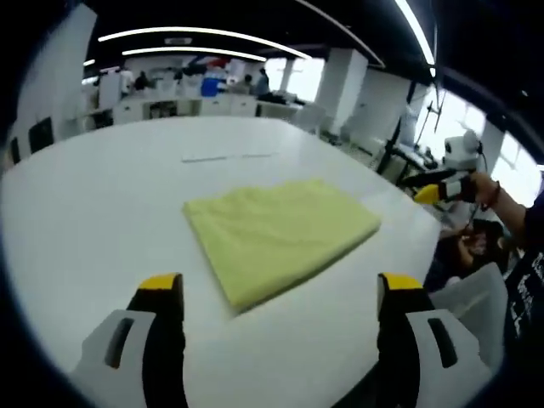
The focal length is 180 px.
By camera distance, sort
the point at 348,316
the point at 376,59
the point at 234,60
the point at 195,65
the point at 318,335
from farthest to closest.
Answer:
the point at 234,60
the point at 195,65
the point at 376,59
the point at 348,316
the point at 318,335

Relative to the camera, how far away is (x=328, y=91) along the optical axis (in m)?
3.862

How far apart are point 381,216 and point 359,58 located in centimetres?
473.8

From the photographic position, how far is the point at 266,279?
22.0cm

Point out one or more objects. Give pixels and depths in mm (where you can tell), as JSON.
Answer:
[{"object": "white table", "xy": [85, 212]}, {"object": "folded yellow garment", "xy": [280, 236], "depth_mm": 291}]

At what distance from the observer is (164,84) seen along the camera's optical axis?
4.853ft

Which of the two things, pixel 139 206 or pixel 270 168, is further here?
pixel 270 168

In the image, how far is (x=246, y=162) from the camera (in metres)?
0.496

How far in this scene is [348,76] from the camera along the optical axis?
3.318 metres

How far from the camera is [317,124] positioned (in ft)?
8.559

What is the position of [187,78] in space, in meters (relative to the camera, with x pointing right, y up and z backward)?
(-1.149, 1.514, -1.675)

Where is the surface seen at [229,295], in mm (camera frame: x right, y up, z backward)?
(-60, -115, -190)

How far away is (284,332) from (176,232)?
20.8 centimetres

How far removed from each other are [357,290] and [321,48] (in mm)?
5736

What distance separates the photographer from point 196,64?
4371 mm

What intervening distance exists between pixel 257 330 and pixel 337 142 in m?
3.669

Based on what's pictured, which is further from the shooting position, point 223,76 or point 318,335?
point 223,76

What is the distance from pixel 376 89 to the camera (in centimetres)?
358.3
